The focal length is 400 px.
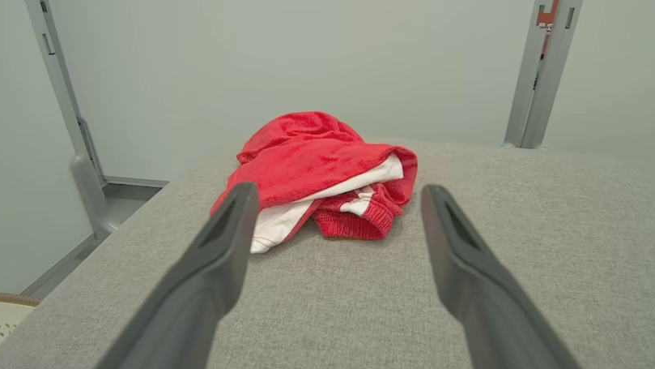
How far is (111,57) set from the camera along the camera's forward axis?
850 millimetres

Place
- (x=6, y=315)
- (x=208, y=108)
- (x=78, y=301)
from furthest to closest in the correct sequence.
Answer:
(x=208, y=108) → (x=6, y=315) → (x=78, y=301)

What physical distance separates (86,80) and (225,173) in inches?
26.28

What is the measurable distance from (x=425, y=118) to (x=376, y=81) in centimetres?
12.6

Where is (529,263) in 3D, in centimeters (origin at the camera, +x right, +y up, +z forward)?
(15.1, -5.9, 29.5)

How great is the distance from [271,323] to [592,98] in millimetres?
751

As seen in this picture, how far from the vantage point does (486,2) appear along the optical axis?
680 millimetres

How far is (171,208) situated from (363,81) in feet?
1.673

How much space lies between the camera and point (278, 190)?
32.3cm

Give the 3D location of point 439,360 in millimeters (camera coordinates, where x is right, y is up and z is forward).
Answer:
(66, -103, 234)

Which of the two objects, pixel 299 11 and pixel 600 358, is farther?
pixel 299 11

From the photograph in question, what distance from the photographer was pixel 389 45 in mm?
743

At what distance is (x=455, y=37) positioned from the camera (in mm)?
718

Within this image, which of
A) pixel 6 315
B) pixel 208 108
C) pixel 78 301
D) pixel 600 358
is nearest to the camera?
pixel 600 358

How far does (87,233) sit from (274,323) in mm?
692

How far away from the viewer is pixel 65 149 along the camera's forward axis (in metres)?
0.709

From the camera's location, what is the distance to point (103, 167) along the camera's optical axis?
3.299 feet

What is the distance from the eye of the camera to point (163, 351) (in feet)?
0.209

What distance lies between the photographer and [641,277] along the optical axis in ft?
0.915

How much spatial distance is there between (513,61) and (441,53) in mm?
131

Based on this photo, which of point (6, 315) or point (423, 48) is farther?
point (423, 48)

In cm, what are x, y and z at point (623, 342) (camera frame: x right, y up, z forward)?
(18.0, -9.6, 23.8)

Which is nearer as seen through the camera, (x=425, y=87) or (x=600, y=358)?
(x=600, y=358)
